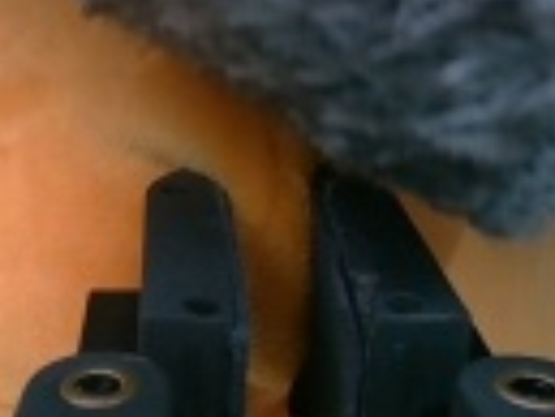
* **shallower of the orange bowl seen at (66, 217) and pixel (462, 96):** pixel (462, 96)
